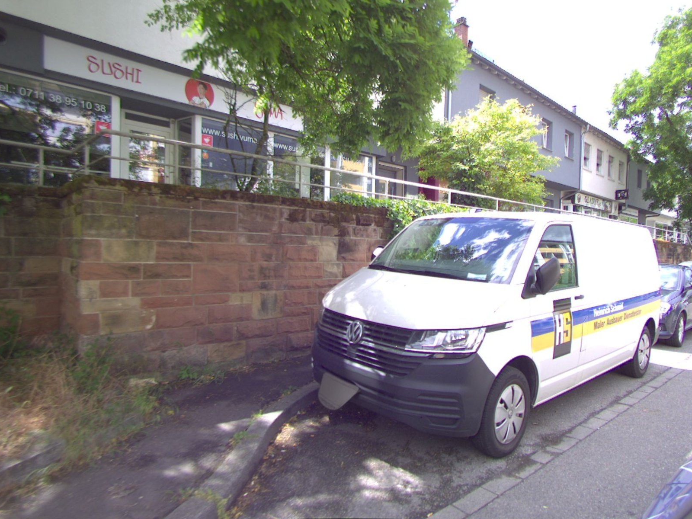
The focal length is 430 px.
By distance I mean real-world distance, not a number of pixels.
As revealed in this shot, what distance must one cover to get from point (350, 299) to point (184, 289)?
5.86 ft

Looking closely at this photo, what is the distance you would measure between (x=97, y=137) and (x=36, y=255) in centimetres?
153

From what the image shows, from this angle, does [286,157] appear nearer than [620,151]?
Yes

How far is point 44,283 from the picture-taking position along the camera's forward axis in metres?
4.74

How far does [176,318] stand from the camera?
4.25 metres

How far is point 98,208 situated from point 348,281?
2.32 metres

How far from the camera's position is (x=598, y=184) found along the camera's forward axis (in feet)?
75.0

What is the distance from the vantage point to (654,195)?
965 inches

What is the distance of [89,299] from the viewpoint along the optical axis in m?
3.80

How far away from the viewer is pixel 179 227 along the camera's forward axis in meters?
4.26

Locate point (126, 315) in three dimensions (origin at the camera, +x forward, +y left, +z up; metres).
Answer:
(4.00, 2.03, -0.49)

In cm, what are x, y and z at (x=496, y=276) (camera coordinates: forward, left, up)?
(341, -120, -13)

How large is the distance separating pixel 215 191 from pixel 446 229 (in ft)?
8.93

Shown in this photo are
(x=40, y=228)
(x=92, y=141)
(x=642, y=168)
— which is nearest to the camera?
(x=92, y=141)

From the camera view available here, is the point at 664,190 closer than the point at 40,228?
No

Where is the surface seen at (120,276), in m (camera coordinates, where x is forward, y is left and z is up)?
(3.95, 2.06, -0.15)

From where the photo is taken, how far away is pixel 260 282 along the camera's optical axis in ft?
16.0

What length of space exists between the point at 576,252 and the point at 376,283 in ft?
6.52

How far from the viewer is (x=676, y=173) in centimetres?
2249

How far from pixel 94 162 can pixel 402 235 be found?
3.27 metres

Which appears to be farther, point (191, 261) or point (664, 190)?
point (664, 190)

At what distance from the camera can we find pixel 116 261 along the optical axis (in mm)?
3941

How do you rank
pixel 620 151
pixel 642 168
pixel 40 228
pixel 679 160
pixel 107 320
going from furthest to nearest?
pixel 642 168
pixel 620 151
pixel 679 160
pixel 40 228
pixel 107 320
